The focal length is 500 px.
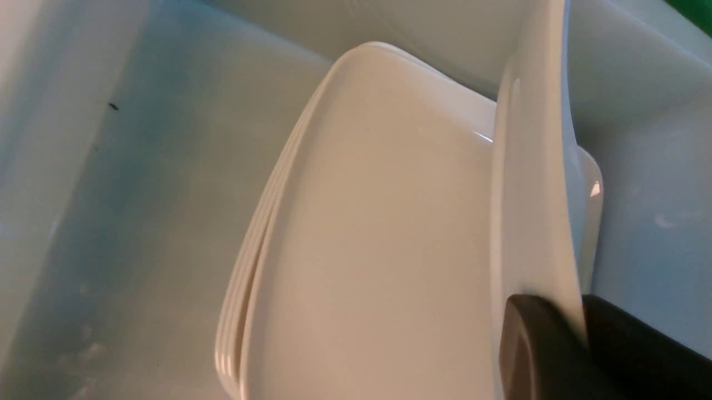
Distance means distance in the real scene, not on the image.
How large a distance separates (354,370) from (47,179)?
192mm

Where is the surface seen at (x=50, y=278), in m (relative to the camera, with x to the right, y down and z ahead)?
(-0.157, 0.037, 0.258)

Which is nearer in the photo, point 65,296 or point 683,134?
point 65,296

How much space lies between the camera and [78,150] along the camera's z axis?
27.3 cm

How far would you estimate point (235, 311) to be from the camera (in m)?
0.253

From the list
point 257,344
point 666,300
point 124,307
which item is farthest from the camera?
point 666,300

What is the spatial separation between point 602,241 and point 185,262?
0.284 meters

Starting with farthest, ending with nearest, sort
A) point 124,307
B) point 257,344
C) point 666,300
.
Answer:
point 666,300 → point 124,307 → point 257,344

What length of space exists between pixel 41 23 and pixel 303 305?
210 millimetres

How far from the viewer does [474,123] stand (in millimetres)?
332

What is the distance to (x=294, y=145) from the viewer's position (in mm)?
270

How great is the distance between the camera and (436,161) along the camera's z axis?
0.315 m

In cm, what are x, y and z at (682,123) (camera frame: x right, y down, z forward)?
(21.0, -5.4, 32.7)

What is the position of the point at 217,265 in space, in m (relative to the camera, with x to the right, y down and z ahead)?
(-0.083, 0.035, 0.295)

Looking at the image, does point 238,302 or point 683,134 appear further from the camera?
point 683,134

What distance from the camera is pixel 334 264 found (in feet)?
0.901

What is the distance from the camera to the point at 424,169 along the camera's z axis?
310mm

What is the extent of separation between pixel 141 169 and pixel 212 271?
0.232 ft

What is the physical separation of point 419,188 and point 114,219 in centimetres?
17.5

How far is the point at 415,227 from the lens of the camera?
0.996 feet

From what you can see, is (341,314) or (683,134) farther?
(683,134)

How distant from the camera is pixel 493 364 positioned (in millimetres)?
315

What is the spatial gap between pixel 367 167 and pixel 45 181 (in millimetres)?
171
